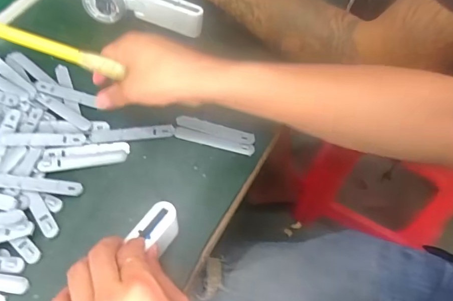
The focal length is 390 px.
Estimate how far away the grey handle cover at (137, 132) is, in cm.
45.1
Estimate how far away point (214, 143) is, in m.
0.45
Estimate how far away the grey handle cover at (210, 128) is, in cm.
45.5
